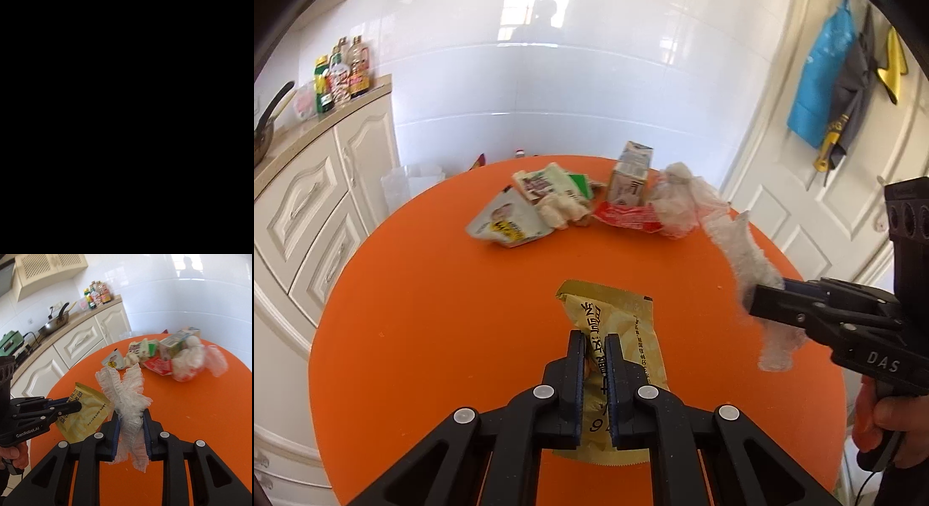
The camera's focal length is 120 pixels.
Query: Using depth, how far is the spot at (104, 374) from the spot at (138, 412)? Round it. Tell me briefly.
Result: About 2 inches apart.
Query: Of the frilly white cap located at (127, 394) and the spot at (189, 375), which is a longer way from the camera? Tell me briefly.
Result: The spot at (189, 375), it's more distant.
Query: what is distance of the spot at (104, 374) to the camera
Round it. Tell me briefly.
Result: The camera is 5 inches from the spot at (104, 374).
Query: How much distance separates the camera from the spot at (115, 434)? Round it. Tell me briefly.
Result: Roughly 3 inches.
